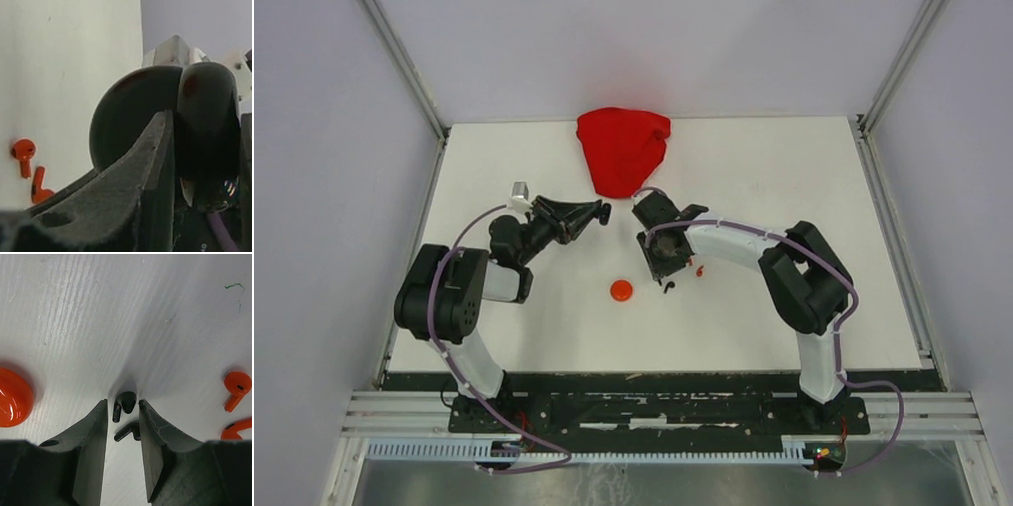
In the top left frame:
Could you estimate how far the dark rounded case @ <208, 103> is from the camera?
=> Looks like 14.0cm.
Estimate depth: the surface at <194, 24>.
=> About 85.0cm.
From the camera, how far is the surface at <214, 130>?
=> I'd estimate 13.8cm.
i need the depth for the surface at <29, 178>
=> 39.7cm, roughly.
